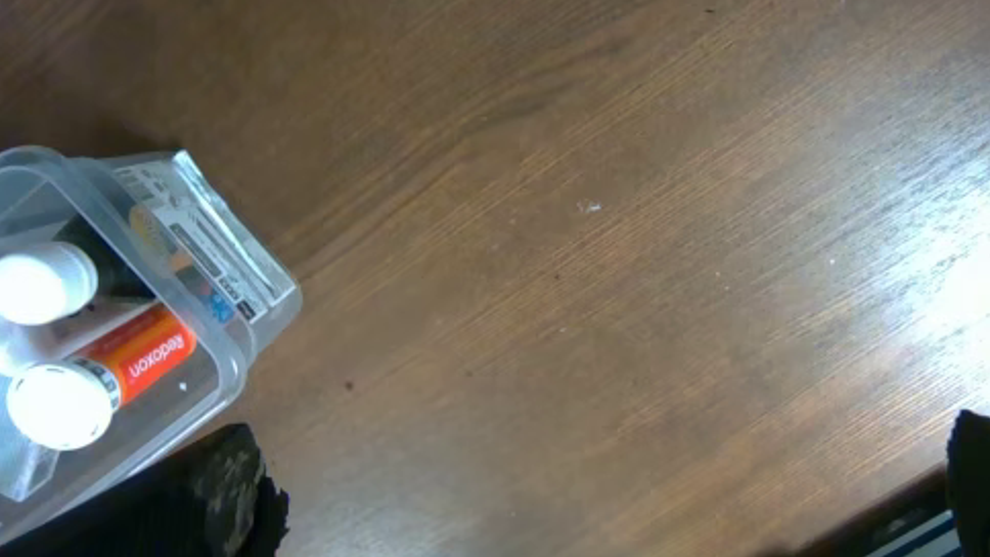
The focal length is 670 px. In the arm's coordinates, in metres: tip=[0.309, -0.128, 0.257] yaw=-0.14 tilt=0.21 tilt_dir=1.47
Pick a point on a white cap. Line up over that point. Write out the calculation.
White cap: at (41, 281)
Spot straight below the gripper: (587, 176)
Gap right in the picture ≈ -0.209 m
Gap up in the picture ≈ -0.023 m
Picture right, in the arm's axes = (cos(yaw), sin(yaw)) = (cos(-0.14), sin(-0.14)) = (0.990, -0.140)
Picture up, in the arm's axes = (-sin(yaw), cos(yaw)) = (0.140, 0.990)
Move = gap right × picture right + gap up × picture up = -0.209 × (0.990, -0.140) + (-0.023) × (0.140, 0.990) = (-0.210, 0.006) m
Target = tip + move = (0.309, -0.128) + (-0.210, 0.006) = (0.099, -0.122) m
Length of the move = √((-0.210)² + 0.006²) = 0.210 m
Lined up to begin with (within 0.02 m)? 0.210 ≥ 0.02, so no
